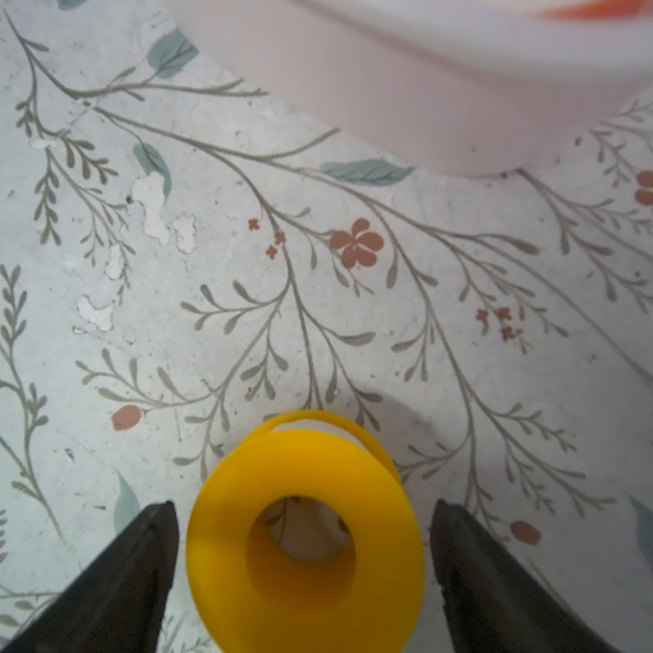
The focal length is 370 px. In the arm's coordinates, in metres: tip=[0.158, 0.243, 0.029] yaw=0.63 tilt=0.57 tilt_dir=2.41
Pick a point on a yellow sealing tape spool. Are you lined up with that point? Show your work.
Yellow sealing tape spool: at (272, 602)
Spot straight below the gripper: (312, 501)
Offset right in the image ~ -0.007 m
Offset up in the image ~ -0.015 m
Image right, in the arm's axes = (cos(yaw), sin(yaw)) = (cos(0.63), sin(0.63)) = (0.808, 0.589)
Image up, in the arm's axes = (-sin(yaw), cos(yaw)) = (-0.589, 0.808)
Move = offset right * image right + offset up * image up = -0.007 * (0.808, 0.589) + (-0.015) * (-0.589, 0.808) = (0.003, -0.016) m
Target = tip + move = (0.158, 0.243) + (0.003, -0.016) = (0.161, 0.227) m
Length of the move = sqrt(0.003**2 + (-0.016)**2) = 0.016 m
Lined up (within 0.02 m)? 0.016 < 0.02, so yes
